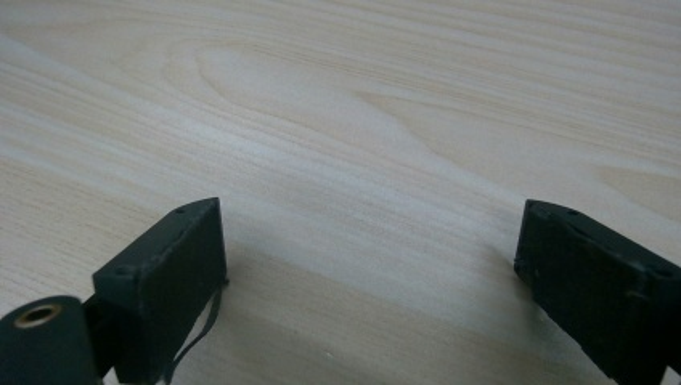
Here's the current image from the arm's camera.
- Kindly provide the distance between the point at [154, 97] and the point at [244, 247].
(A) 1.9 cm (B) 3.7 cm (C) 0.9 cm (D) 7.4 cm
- D
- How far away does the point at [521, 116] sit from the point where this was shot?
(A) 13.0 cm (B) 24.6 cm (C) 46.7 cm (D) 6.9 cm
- A
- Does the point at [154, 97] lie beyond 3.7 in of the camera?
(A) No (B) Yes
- B
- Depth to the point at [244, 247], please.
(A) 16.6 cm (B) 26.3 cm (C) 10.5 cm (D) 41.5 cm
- C
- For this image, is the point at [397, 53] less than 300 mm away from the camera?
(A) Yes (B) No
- A
